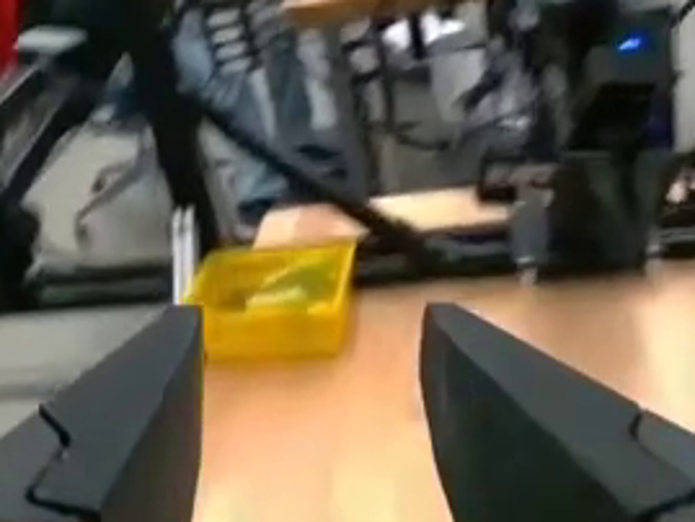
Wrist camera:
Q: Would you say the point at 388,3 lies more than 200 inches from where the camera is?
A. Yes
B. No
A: B. No
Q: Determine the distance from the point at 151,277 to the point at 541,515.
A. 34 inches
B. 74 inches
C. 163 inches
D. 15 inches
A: A. 34 inches
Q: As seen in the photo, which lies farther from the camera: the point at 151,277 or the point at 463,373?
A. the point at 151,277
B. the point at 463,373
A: A. the point at 151,277
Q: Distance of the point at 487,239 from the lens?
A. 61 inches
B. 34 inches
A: B. 34 inches
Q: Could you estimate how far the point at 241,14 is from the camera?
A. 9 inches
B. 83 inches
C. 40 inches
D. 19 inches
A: B. 83 inches
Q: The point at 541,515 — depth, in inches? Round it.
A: 3 inches
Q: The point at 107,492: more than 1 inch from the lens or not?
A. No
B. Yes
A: B. Yes
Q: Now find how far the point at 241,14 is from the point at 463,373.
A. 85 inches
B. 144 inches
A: A. 85 inches
